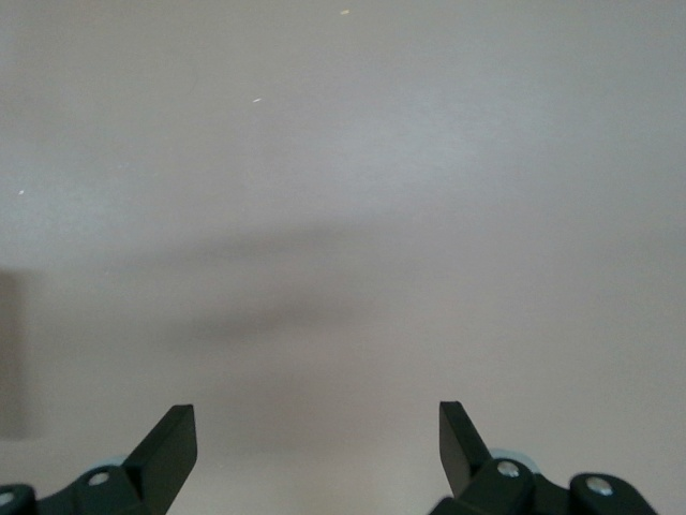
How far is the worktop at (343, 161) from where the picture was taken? Approximately 20.7 inches.
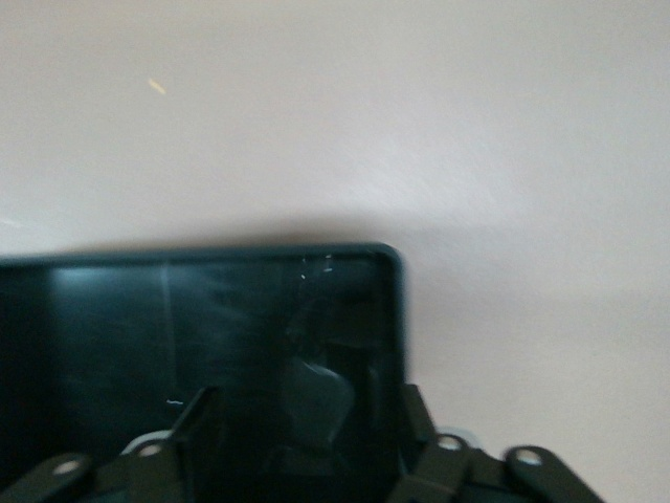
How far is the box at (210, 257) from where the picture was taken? Approximately 10.1 inches.
